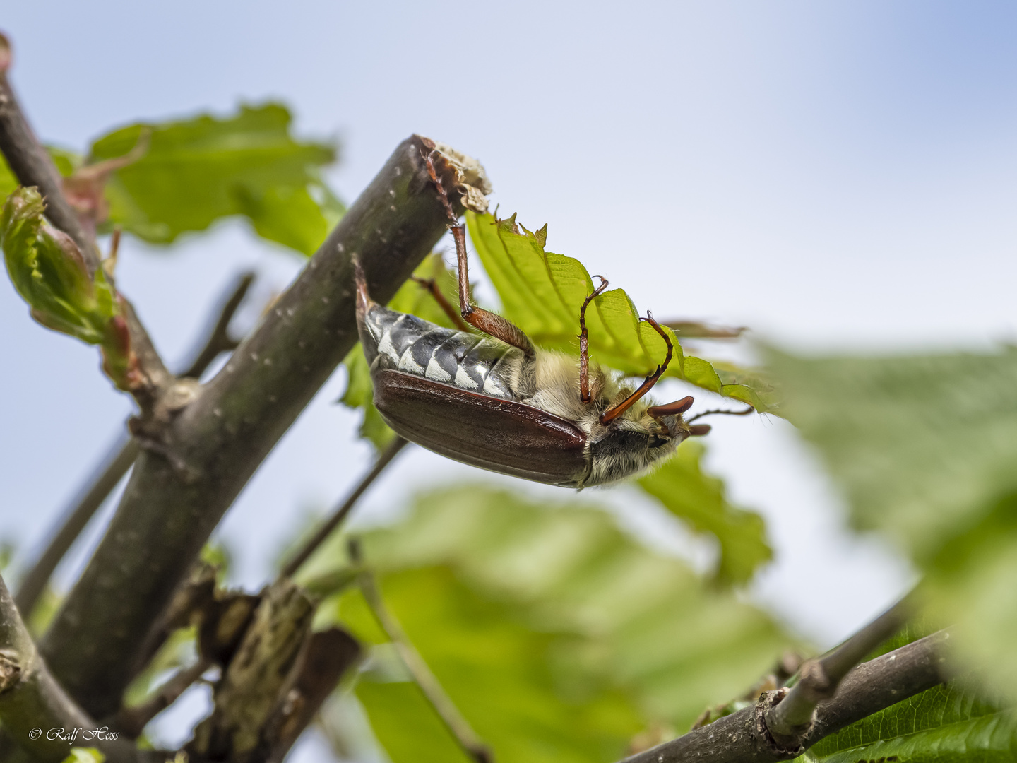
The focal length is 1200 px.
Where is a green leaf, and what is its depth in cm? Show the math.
Position in the image: (607, 321)
Edge pixels: (470, 233), (772, 410)
Size in the image = sqrt((772 - 470)^2 + (410 - 233)^2) = 350 px
True size: about 2.8 cm
Distance = focal length * true size / size in the image = 1200 * 2.8 / 350 = 9.6 cm
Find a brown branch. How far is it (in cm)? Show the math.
Position in the image: (237, 429)
Edge pixels: (62, 682), (432, 145)
Size in the image = sqrt((432 - 62)^2 + (682 - 145)^2) = 652 px
True size: about 5.0 cm
Distance = focal length * true size / size in the image = 1200 * 5.0 / 652 = 9.2 cm
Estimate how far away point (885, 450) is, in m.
0.057
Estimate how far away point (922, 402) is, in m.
0.059
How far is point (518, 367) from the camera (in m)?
0.111
